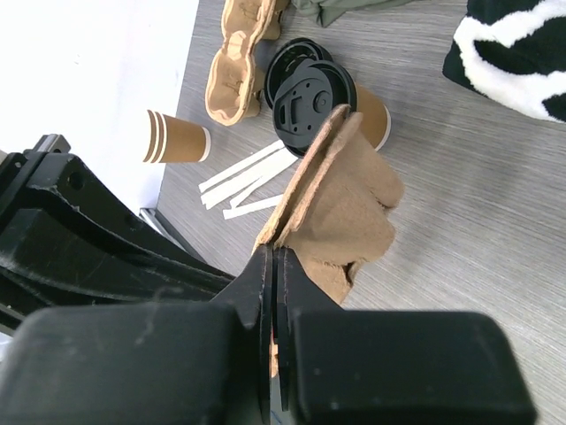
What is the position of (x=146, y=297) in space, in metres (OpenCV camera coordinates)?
(-0.064, 0.039, 0.159)

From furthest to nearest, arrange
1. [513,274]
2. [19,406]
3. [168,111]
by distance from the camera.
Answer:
[168,111] > [513,274] > [19,406]

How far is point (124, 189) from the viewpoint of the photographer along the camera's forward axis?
0.792m

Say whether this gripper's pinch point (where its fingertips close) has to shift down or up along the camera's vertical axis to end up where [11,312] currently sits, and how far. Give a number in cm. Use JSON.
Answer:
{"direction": "down", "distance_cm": 2.1}

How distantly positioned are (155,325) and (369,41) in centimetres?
41.1

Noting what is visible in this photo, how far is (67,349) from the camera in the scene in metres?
0.032

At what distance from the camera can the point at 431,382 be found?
0.030m

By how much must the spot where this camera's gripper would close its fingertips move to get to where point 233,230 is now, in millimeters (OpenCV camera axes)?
(-80, 12, 411)

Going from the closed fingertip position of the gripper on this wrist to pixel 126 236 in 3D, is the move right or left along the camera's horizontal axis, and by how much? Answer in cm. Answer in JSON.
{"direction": "left", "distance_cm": 7.1}

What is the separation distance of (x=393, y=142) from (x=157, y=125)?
35.1 centimetres

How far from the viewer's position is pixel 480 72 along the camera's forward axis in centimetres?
28.3

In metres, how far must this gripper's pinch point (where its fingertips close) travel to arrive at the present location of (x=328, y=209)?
0.030

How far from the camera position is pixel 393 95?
35.7 centimetres

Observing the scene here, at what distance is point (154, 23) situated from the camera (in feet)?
2.201

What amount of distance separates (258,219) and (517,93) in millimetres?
346

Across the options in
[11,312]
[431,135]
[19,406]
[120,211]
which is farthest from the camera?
[431,135]

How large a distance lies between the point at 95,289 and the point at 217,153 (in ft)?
1.547

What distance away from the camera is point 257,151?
1.686ft

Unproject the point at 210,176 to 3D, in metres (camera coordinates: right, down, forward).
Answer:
(-0.129, -0.062, 0.608)

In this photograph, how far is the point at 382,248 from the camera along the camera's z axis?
0.182 m

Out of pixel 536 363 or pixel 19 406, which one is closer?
pixel 19 406

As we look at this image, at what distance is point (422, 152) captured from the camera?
33.5 centimetres

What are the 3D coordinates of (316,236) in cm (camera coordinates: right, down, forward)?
(1.4, 1.1, 15.5)

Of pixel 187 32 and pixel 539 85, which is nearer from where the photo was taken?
pixel 539 85

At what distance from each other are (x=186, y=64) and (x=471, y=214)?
59.1 centimetres

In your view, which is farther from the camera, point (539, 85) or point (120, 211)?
point (539, 85)

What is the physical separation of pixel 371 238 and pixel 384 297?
21.6 cm
